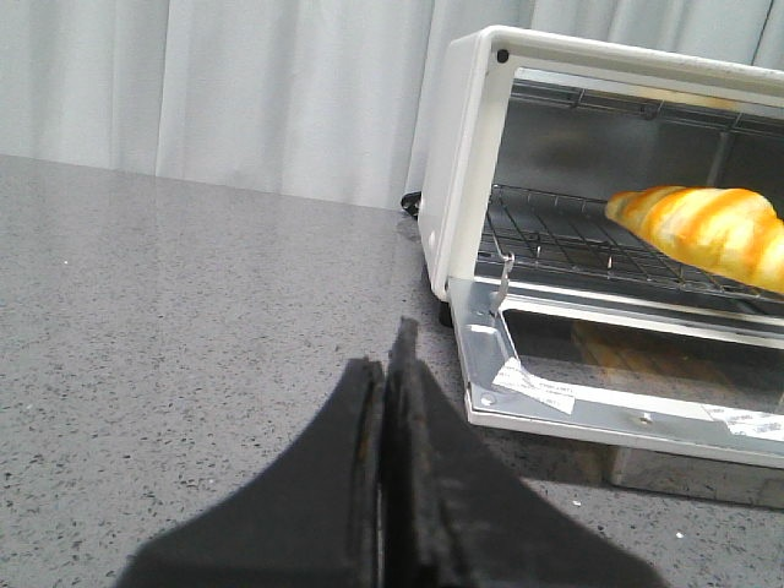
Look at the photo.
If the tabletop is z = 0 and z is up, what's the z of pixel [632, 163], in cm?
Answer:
12 centimeters
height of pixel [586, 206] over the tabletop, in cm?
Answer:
6 centimeters
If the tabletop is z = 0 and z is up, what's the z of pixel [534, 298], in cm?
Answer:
4 centimeters
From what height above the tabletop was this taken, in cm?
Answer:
17 centimeters
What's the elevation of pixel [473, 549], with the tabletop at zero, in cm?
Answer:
13 centimeters
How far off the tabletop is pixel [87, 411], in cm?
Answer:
0 centimeters
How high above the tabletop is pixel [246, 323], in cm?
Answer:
0 centimeters
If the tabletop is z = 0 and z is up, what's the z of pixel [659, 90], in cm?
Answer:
18 centimeters
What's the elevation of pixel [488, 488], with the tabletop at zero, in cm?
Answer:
12 centimeters
